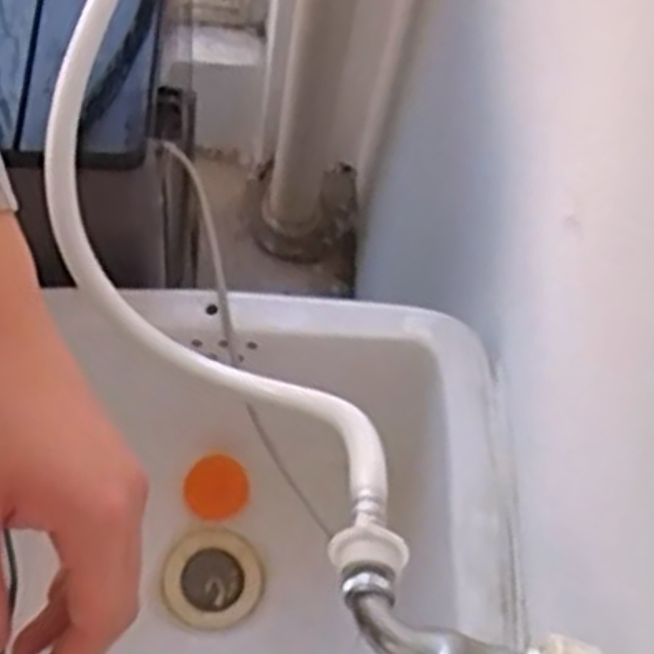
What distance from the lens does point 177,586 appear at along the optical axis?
2.986ft

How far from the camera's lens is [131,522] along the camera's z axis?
0.426 metres

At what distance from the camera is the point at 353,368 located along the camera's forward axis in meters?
0.811

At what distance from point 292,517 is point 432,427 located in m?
0.189

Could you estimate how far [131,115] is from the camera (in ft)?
2.418

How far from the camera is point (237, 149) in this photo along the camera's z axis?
175.9 centimetres

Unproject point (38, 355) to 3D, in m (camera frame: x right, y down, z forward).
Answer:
(-0.116, 0.011, 0.423)

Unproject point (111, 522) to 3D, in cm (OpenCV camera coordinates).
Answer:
(-8.4, 7.5, 41.7)

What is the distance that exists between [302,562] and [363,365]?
19.8 cm

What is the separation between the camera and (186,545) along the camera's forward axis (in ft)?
3.013

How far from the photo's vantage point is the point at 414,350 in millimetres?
809

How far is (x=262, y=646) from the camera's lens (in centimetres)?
89.4

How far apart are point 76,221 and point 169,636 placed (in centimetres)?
37.3

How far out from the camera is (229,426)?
0.925 metres

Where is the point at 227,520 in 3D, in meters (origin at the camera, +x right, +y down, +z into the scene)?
(-0.086, 0.162, 0.919)

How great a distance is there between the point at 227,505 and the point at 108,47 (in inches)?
15.65

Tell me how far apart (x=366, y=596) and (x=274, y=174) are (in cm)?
130.0

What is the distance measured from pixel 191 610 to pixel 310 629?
3.87 inches
